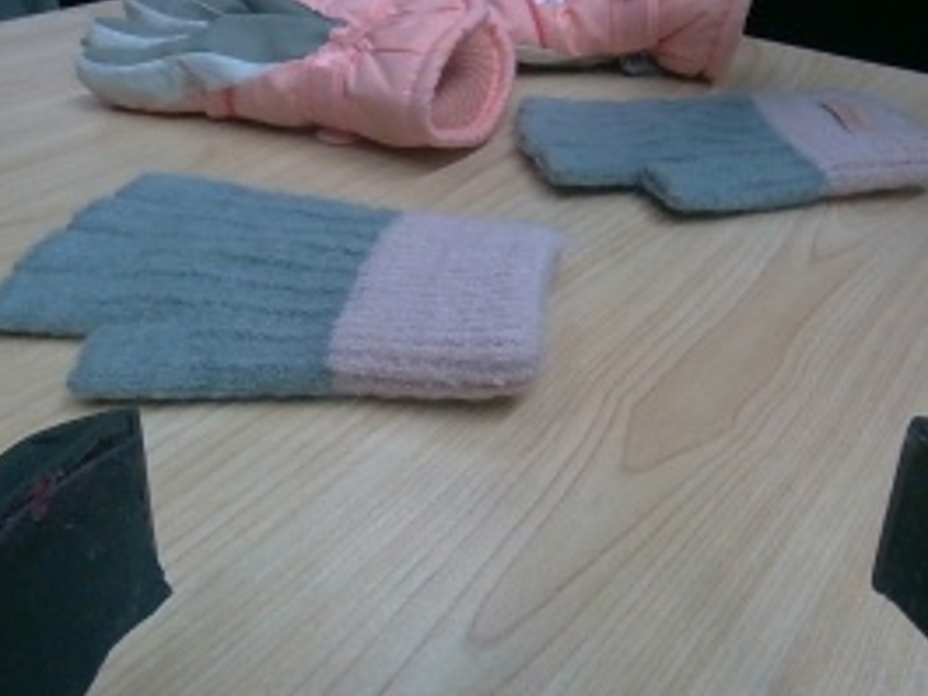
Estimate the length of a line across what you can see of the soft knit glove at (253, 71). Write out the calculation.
Physical span ≈ 19.1 cm
Edges: (78, 71), (513, 71)
Span in pixels = 513 - 78 = 435 px
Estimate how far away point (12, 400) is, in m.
0.191
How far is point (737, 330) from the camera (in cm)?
22.0
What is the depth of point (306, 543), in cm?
15.8
